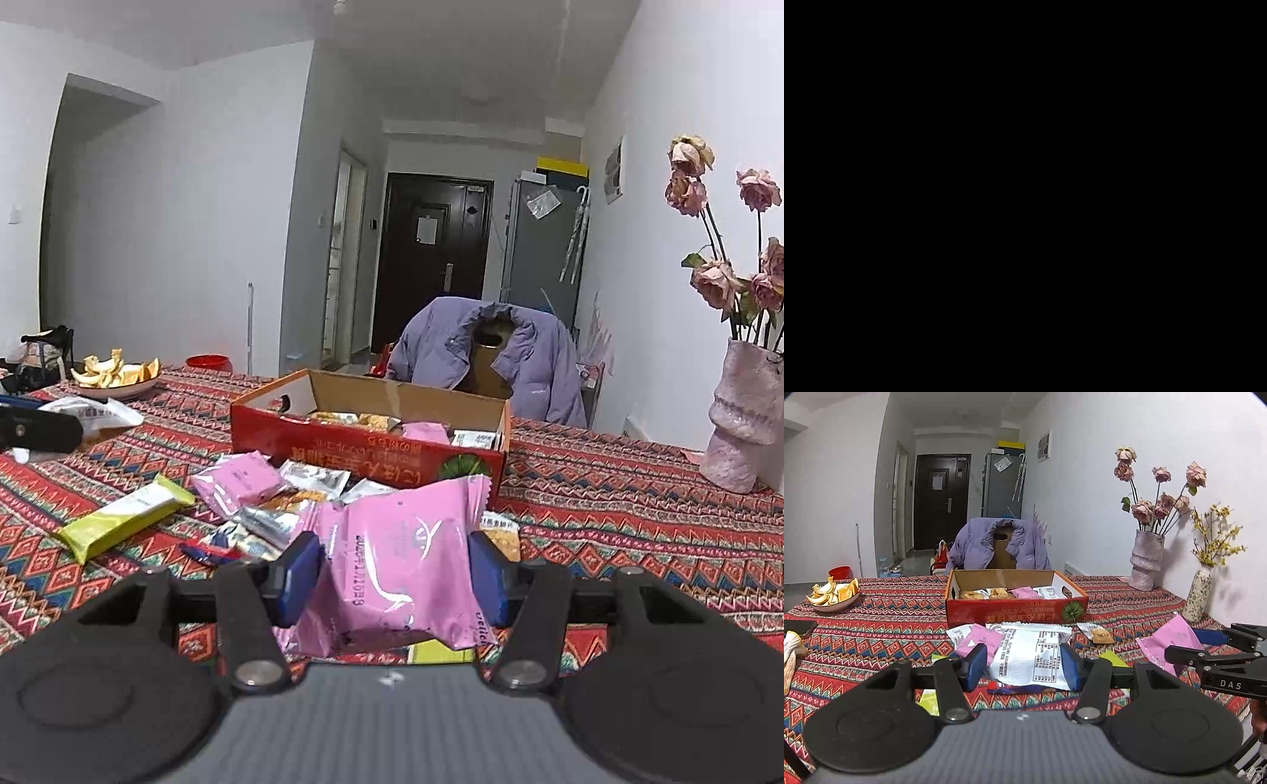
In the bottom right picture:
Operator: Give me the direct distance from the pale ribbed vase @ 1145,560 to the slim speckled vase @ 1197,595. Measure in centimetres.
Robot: 26.8
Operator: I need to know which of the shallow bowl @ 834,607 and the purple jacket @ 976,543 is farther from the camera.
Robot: purple jacket
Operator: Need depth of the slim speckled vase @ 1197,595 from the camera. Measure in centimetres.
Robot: 55.1
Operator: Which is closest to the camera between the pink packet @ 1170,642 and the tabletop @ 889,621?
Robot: pink packet
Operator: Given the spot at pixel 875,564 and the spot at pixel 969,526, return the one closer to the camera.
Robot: spot at pixel 969,526
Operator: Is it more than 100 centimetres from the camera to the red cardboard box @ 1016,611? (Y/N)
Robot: N
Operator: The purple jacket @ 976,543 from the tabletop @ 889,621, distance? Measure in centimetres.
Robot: 96.0
